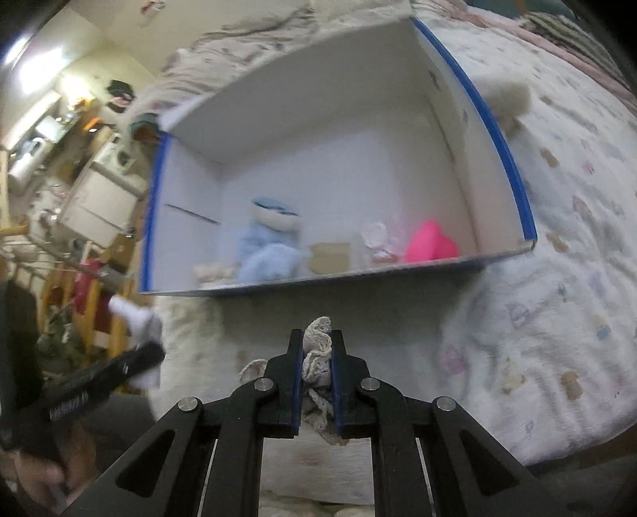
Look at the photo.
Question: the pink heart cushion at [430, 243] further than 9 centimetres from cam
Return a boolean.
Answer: true

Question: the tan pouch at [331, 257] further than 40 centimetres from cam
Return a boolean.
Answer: false

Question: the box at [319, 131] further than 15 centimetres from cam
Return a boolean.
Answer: true

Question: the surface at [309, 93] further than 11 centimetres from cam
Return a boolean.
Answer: true

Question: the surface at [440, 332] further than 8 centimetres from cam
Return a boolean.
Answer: true

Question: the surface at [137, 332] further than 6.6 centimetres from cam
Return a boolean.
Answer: true

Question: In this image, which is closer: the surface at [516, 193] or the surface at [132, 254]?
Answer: surface at [516, 193]

